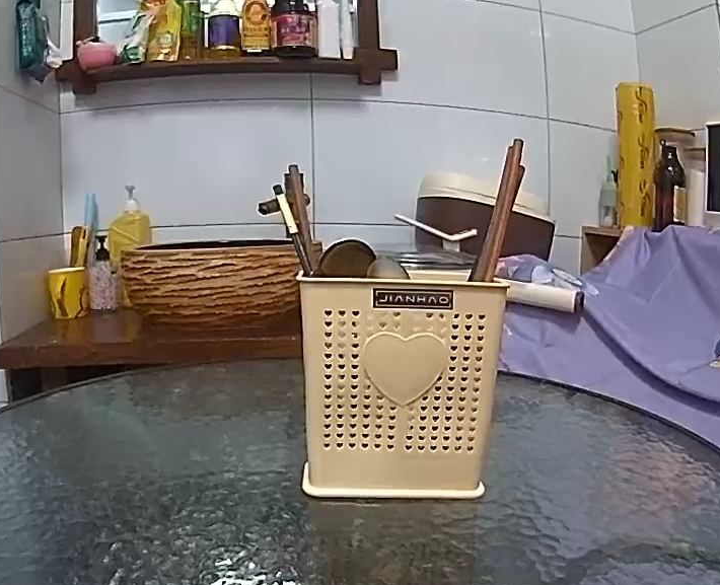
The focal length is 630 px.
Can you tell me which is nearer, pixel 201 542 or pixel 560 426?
pixel 201 542

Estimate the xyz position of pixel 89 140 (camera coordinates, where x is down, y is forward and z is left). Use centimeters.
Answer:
(-38.4, 135.4, 61.6)

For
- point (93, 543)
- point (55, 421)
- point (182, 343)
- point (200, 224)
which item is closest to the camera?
point (93, 543)

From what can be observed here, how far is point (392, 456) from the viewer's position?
1.401 ft

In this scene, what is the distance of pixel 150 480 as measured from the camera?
1.463 ft

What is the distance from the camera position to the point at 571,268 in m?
1.58

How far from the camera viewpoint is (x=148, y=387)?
70.0 centimetres

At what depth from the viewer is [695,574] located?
1.086 ft

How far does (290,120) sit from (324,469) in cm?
114.0

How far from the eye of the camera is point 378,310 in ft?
1.34

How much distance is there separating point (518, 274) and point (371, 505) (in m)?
0.76

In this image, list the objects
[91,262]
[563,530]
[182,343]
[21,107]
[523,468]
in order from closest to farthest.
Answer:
[563,530], [523,468], [182,343], [21,107], [91,262]

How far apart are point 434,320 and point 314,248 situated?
0.11m

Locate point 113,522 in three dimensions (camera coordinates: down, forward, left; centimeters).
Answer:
(15.2, 37.3, 16.4)

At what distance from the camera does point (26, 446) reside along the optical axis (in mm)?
496

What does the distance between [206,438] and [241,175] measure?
0.98 m

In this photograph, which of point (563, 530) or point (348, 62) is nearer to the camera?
point (563, 530)

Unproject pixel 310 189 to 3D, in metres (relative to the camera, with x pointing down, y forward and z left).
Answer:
(-0.244, 1.451, 0.109)

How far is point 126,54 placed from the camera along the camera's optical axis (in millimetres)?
1264

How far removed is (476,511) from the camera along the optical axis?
16.49 inches

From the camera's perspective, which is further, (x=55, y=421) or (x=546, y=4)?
(x=546, y=4)

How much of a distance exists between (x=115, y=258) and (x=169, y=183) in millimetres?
225

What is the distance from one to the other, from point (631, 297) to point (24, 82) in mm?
1264
